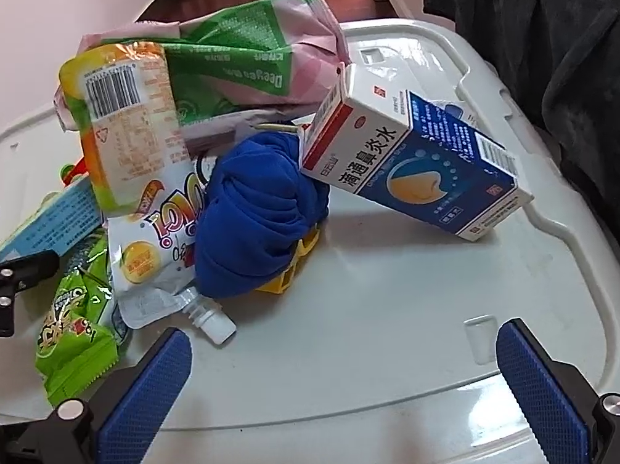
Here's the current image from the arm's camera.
- To get to the green snack wrapper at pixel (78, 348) in this view, which way must the blue cloth at pixel (259, 204) slide, left or right?
A: left B: right
- A
- Moving the green snack wrapper toward the blue cloth at pixel (259, 204): up or down, as seen in the picture?
A: up B: down
- A
- Is the blue cloth at pixel (259, 204) thinner than 10 centimeters across?
A: No B: Yes
- B
